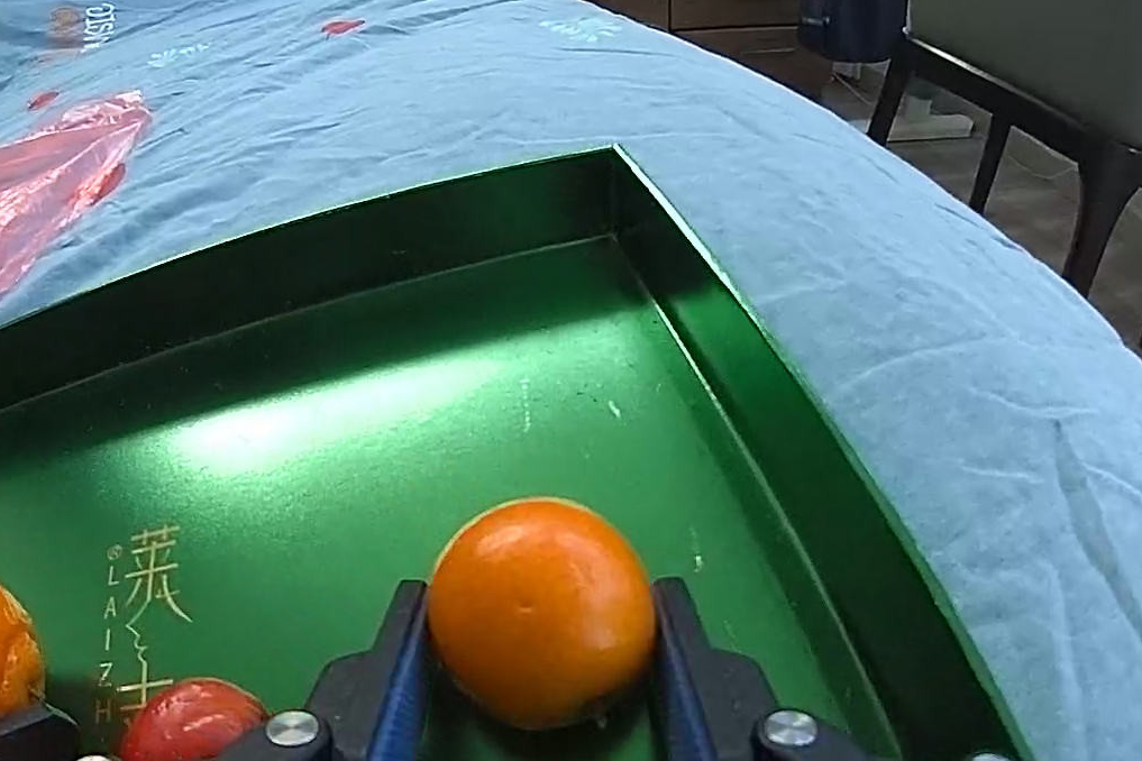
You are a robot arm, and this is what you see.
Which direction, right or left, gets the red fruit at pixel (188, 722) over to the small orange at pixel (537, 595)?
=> right
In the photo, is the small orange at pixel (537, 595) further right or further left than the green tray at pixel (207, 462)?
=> right
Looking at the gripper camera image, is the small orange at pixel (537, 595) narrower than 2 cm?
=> no
